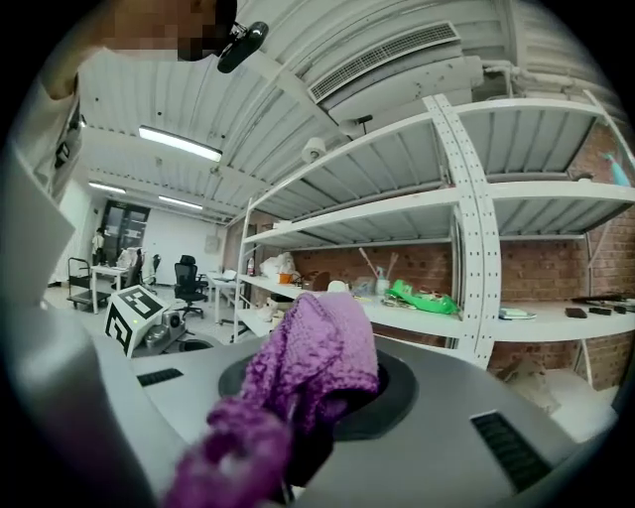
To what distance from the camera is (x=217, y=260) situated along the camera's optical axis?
4911mm

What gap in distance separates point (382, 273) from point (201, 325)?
2891 millimetres

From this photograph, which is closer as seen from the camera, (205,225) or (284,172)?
(284,172)

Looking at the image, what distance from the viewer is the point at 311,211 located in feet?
5.833

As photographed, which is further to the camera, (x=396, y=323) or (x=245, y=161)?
(x=245, y=161)

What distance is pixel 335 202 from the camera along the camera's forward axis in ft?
4.728

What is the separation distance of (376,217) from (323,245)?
0.858 meters

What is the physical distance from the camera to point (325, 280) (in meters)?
0.950

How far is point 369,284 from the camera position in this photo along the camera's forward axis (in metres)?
0.795

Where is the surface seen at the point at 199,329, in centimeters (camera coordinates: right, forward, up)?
(-196.7, 189.3, -120.5)

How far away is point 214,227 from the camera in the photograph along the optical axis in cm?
497.6

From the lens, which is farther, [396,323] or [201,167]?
[201,167]

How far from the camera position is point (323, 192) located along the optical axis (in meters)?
1.296

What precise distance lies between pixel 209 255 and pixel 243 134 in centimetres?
463.9

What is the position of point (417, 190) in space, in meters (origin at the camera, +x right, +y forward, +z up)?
(0.749, 0.996, 0.514)

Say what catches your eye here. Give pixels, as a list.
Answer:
- cloth (322, 361)

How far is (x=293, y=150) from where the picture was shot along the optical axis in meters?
1.951

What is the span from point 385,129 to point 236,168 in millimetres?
2815
